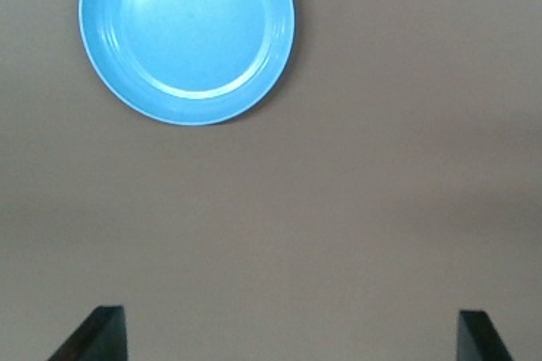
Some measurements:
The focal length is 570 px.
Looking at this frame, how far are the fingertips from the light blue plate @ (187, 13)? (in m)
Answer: 0.423 m.
